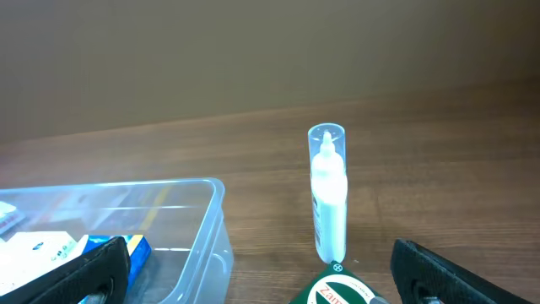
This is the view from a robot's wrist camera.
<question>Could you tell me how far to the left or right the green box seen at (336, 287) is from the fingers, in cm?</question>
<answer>Right by 5.6 centimetres</answer>
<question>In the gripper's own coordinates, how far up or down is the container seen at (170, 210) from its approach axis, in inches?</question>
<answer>Down by 4.3 inches</answer>
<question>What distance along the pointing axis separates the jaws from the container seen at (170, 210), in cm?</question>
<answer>Approximately 16.8 centimetres</answer>
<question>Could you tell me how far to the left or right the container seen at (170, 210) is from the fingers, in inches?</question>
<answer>Left by 4.2 inches</answer>
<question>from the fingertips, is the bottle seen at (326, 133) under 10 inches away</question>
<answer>Yes</answer>
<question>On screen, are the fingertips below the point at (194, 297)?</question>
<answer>No</answer>
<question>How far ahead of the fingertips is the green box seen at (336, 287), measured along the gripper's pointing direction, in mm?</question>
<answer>Approximately 85 millimetres</answer>
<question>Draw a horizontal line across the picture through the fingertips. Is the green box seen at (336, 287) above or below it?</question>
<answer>Below</answer>
